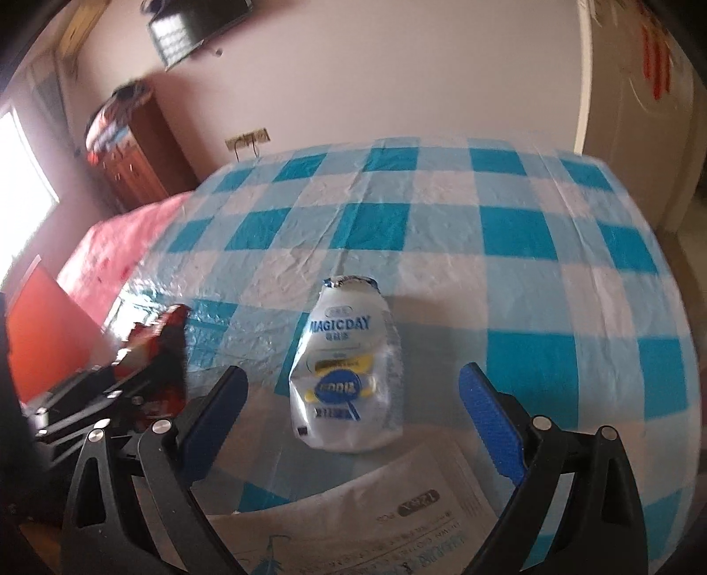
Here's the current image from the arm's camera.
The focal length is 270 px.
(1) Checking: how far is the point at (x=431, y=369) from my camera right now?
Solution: 13.4cm
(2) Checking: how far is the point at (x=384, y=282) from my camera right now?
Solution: 17.4cm
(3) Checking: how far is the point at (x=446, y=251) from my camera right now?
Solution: 17.7cm
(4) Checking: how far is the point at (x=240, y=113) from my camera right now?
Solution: 123.5cm
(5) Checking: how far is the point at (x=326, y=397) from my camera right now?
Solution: 11.9cm
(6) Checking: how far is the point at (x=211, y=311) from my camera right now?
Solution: 19.6cm
